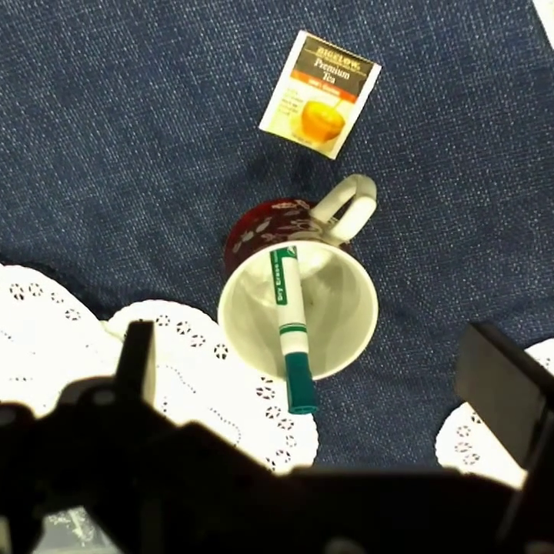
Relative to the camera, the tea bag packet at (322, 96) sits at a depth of 36 cm.
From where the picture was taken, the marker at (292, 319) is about 36 cm away.
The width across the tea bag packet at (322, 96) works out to 6 cm.
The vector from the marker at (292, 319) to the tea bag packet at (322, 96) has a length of 15 cm.
